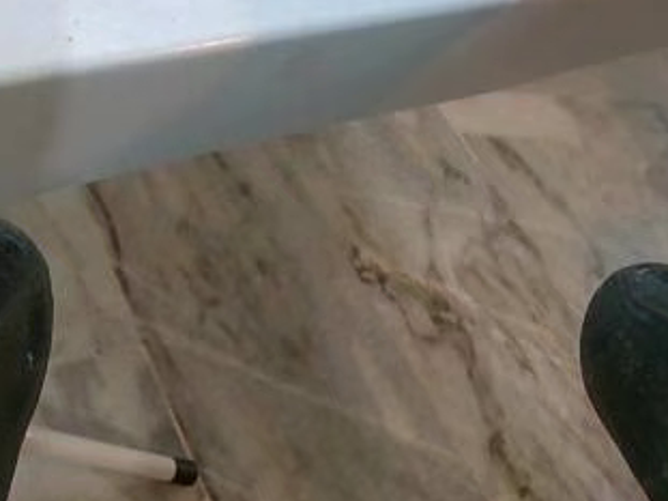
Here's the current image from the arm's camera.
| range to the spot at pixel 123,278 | 97.4 centimetres |
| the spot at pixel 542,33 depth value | 25.1 centimetres |
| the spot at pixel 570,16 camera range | 25.1 centimetres |
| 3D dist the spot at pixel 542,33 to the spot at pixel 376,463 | 77.0 centimetres |
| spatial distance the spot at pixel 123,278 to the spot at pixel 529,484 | 52.1 centimetres |
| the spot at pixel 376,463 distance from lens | 96.2 centimetres |
